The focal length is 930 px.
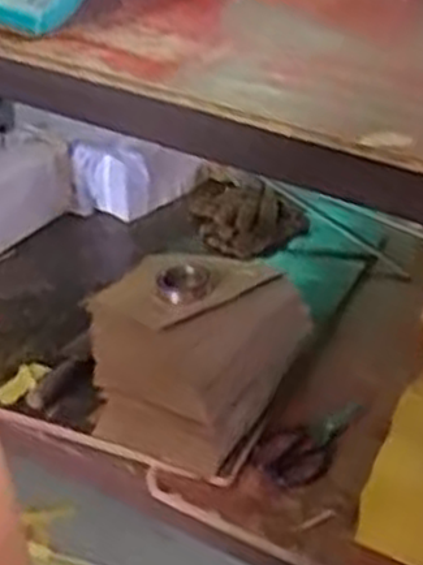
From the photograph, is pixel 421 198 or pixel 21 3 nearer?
pixel 421 198

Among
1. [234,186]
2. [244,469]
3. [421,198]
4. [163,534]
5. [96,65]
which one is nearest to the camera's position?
[421,198]

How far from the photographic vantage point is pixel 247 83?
887 mm

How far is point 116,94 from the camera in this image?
90.0 centimetres

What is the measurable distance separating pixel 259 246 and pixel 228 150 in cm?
67.6

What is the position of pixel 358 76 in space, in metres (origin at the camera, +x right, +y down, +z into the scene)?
(0.147, -0.207, 0.909)

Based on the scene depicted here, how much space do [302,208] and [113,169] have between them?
0.337m

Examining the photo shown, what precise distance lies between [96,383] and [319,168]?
1.641ft

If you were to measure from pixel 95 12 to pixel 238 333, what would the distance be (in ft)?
1.537

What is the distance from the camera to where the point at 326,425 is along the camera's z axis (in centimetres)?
124.8

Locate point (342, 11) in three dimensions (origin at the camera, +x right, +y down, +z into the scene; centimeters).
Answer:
(16.0, -33.2, 110.1)

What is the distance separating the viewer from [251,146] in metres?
0.846

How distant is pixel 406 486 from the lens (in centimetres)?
101.9

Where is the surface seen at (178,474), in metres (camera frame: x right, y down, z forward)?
(-0.038, 0.230, 1.161)

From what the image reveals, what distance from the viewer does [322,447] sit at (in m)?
1.219

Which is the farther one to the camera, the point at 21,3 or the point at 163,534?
the point at 163,534

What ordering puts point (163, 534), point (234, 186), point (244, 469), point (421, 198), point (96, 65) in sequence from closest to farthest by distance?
point (421, 198), point (96, 65), point (244, 469), point (163, 534), point (234, 186)

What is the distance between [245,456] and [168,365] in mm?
147

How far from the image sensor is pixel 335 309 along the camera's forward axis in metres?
1.460

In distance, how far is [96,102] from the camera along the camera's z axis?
3.043 ft

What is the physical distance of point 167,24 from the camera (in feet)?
3.254

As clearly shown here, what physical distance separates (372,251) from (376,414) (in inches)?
15.44

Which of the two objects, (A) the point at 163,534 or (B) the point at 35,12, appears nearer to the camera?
(B) the point at 35,12
